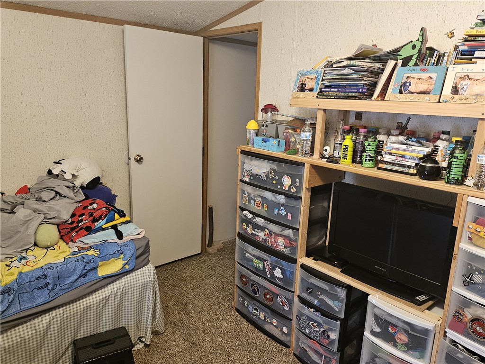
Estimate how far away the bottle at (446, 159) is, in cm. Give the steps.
Edge pixels: (459, 137), (440, 177)
Actual span ≈ 19.7 cm
Span in pixels = √((459 - 440)² + (177 - 137)²) = 44 px
Focal length ≈ 340 px
Depth = focal length × actual span / span in pixels = 340 × 19.7 / 44 = 152.2 cm
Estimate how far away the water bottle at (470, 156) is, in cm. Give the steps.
Edge pixels: (473, 130), (465, 177)
Actual span ≈ 22.0 cm
Span in pixels = √((473 - 465)² + (177 - 130)²) = 48 px
Depth = focal length × actual span / span in pixels = 340 × 22.0 / 48 = 155.8 cm
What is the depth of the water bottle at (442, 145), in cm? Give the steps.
Edge pixels: (449, 131), (440, 164)
Actual span ≈ 16.2 cm
Span in pixels = √((449 - 440)² + (164 - 131)²) = 34 px
Depth = focal length × actual span / span in pixels = 340 × 16.2 / 34 = 162.0 cm
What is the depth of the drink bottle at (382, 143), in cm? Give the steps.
Edge pixels: (379, 129), (377, 158)
Actual span ≈ 17.0 cm
Span in pixels = √((379 - 377)² + (158 - 129)²) = 29 px
Depth = focal length × actual span / span in pixels = 340 × 17.0 / 29 = 199.3 cm
